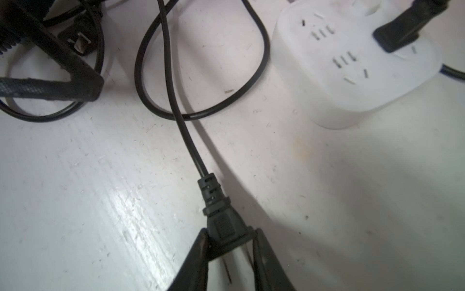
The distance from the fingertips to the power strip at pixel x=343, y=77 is 117 millimeters.
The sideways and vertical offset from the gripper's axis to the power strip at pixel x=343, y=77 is 72 millimeters to the right and 76 millimeters up.
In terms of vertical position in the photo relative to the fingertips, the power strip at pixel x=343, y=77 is further up.
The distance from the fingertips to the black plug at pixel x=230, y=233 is 12 millimeters.
